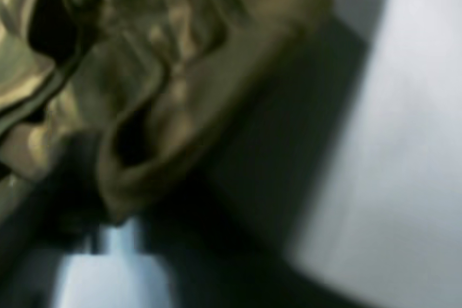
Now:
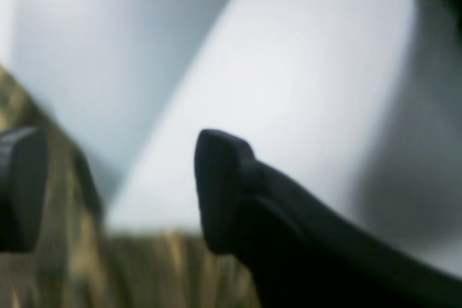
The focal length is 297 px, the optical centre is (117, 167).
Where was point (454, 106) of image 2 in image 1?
out of view
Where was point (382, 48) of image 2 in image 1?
out of view
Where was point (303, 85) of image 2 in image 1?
out of view
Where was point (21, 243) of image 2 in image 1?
on the gripper
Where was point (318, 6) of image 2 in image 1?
out of view
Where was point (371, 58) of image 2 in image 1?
out of view
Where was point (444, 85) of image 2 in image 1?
out of view
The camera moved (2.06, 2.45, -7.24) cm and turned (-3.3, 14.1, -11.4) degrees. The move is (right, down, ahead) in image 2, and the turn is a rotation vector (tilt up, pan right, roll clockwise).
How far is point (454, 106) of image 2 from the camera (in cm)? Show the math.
In image 1: out of view, so can't triangulate
Estimated depth ≈ 14.5 cm
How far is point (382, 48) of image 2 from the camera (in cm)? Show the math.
In image 1: out of view, so can't triangulate
Estimated depth ≈ 15.7 cm
